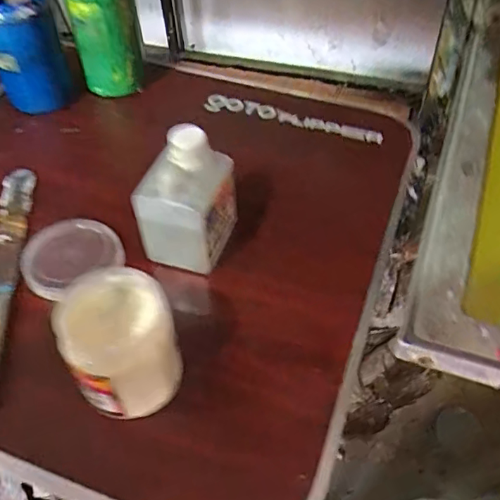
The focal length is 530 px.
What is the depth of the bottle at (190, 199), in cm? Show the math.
Endpoints: (183, 123), (183, 270)
Physical size ≈ 14.8 cm
Apparent size = 270 − 123 = 147 px
Distance = focal length × physical size / apparent size = 530 × 14.8 / 147 = 53.4 cm
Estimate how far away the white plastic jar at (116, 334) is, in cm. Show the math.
Endpoints: (120, 266), (120, 419)
Physical size ≈ 12.5 cm
Apparent size = 419 − 266 = 153 px
Distance = focal length × physical size / apparent size = 530 × 12.5 / 153 = 43.3 cm
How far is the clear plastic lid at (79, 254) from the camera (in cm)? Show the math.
Endpoints: (23, 278), (114, 231)
Physical size ≈ 10.7 cm
Apparent size = √((114 − 23)² + (278 − 231)²) = 102 px
Distance = focal length × physical size / apparent size = 530 × 10.7 / 102 = 55.6 cm
